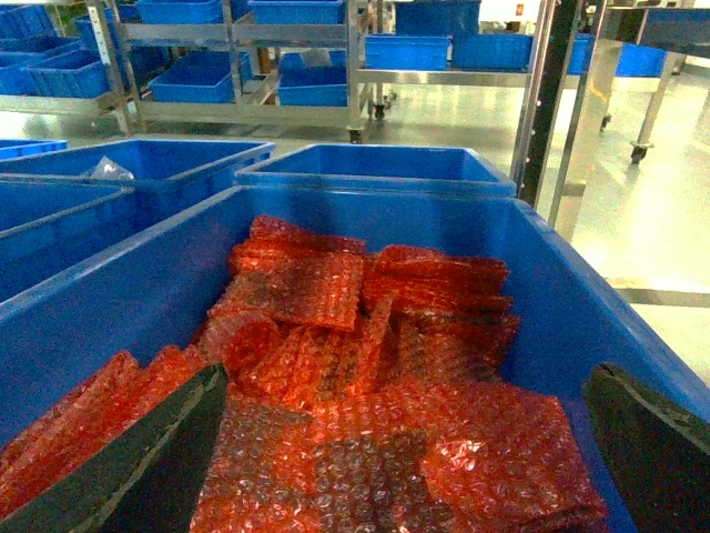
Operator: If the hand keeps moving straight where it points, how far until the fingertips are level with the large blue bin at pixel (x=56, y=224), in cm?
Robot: 31.2 centimetres
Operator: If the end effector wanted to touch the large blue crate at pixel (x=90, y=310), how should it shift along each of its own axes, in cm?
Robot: Left 18.8 centimetres / down 9.4 centimetres / forward 16.0 centimetres
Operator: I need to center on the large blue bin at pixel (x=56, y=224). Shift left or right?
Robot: Left
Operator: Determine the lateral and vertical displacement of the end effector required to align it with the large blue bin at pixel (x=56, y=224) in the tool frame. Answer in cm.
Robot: Left 30.6 centimetres / down 10.1 centimetres
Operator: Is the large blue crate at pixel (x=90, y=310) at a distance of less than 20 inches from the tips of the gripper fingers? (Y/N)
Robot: Y
